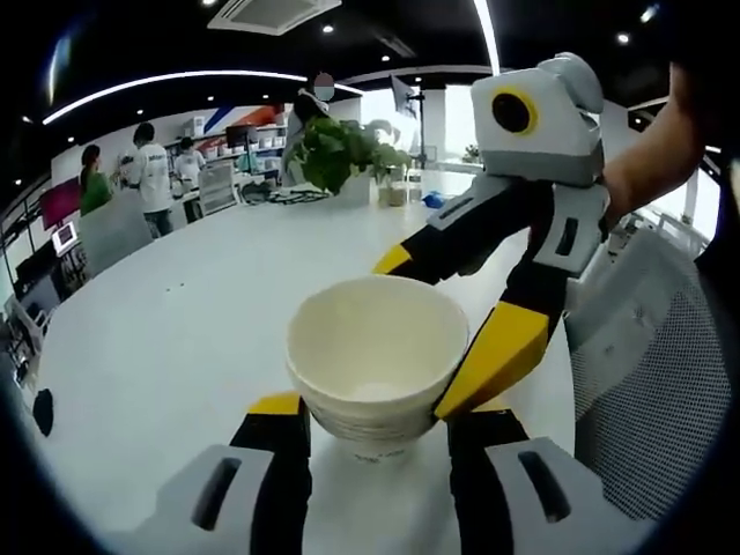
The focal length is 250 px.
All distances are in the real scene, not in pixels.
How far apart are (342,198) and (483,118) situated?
0.700 meters

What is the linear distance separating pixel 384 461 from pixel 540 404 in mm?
146

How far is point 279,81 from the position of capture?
3.894 m

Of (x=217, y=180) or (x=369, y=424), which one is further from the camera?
(x=217, y=180)

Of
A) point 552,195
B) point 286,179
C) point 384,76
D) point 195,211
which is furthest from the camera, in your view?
point 384,76

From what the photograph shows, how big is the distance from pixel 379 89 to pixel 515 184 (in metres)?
6.525

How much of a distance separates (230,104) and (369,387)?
6474 millimetres

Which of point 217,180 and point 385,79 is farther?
point 385,79

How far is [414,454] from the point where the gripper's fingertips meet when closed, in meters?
0.087

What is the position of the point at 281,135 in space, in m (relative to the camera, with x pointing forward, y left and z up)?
(4.828, 2.265, 3.395)

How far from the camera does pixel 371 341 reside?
0.370ft

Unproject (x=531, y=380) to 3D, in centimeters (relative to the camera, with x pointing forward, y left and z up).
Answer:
(18.8, -15.0, -9.9)

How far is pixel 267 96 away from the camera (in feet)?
14.181

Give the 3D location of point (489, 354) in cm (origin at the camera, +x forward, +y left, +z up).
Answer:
(7.7, -4.0, -2.7)

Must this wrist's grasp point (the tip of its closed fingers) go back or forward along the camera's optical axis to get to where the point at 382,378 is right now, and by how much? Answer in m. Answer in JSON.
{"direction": "back", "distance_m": 0.018}

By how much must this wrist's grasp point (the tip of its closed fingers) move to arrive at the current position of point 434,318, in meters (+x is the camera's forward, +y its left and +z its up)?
(-0.015, -0.029, 0.032)

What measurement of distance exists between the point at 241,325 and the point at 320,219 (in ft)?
1.438

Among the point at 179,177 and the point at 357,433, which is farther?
the point at 179,177

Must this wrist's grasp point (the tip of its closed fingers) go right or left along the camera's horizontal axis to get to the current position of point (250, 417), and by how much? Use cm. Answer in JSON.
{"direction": "left", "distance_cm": 4.5}

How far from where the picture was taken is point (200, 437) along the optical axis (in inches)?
5.40

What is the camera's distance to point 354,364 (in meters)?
0.107

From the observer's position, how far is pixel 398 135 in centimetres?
65.9

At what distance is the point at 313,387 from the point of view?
0.071 metres

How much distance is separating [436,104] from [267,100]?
4.095 meters

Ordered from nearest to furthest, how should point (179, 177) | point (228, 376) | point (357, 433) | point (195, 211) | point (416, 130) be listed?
point (357, 433) < point (228, 376) < point (416, 130) < point (195, 211) < point (179, 177)

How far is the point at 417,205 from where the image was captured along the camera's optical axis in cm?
75.1

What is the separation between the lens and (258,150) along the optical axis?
450.6 cm
